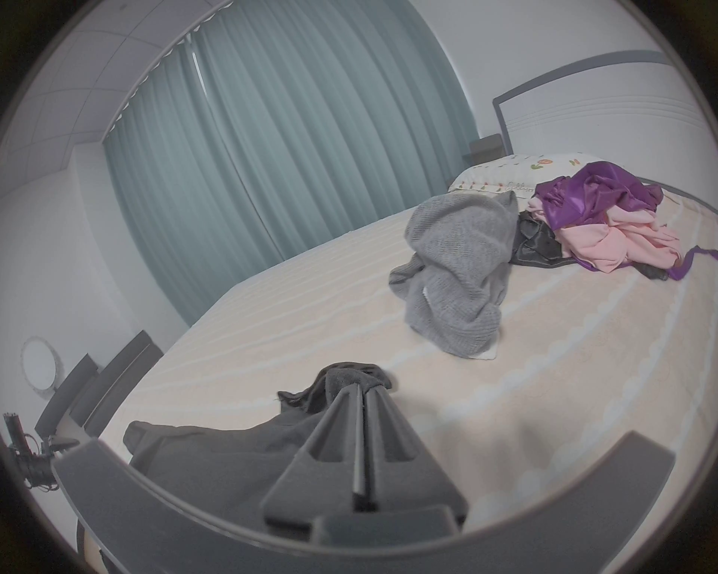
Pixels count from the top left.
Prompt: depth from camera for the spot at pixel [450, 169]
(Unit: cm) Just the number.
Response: 119.2

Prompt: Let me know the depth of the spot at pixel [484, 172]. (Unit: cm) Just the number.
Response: 64.6

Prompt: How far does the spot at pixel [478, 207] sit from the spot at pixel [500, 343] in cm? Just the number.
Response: 17.3

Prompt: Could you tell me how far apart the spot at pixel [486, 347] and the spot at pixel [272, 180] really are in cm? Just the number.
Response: 150.1

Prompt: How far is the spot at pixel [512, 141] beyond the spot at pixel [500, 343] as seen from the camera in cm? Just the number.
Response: 56.6

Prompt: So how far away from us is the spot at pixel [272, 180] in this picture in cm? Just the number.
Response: 119.2

